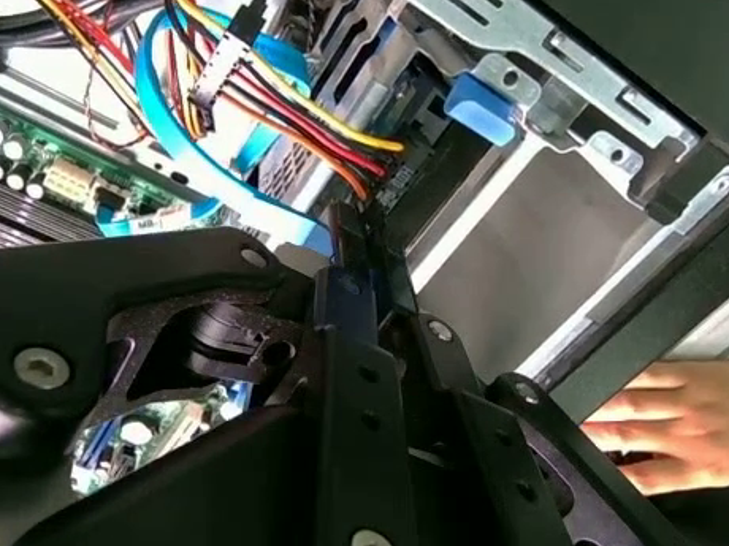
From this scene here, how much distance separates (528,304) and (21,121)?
0.762 ft

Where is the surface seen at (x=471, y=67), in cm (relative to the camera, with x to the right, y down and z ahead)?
(2.4, -4.6, 14.4)

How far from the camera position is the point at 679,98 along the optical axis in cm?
13.9

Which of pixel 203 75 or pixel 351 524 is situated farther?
pixel 203 75

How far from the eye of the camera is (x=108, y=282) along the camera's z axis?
0.086 meters

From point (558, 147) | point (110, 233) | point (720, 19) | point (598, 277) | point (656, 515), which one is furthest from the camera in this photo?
point (110, 233)

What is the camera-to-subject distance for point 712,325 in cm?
42.2

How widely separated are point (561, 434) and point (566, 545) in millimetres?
37

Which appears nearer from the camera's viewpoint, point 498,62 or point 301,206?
point 498,62

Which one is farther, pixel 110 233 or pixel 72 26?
pixel 110 233

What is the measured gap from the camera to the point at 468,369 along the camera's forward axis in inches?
4.74

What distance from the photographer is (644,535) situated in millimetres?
96

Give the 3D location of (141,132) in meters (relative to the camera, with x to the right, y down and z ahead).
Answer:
(-0.100, -0.063, 0.276)

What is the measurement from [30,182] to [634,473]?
406mm

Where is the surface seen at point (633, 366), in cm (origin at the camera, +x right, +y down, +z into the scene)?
(7.5, 2.6, 18.1)

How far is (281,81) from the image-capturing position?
136mm

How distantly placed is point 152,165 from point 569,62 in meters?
0.220

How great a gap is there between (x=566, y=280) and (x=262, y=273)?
131 mm

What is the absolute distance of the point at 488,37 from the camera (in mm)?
130

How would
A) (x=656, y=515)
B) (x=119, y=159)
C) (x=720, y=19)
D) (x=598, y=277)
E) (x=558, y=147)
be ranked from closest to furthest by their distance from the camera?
1. (x=656, y=515)
2. (x=720, y=19)
3. (x=558, y=147)
4. (x=598, y=277)
5. (x=119, y=159)

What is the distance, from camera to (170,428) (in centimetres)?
38.6

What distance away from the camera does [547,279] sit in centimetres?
22.2

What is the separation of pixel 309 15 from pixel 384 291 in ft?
0.514
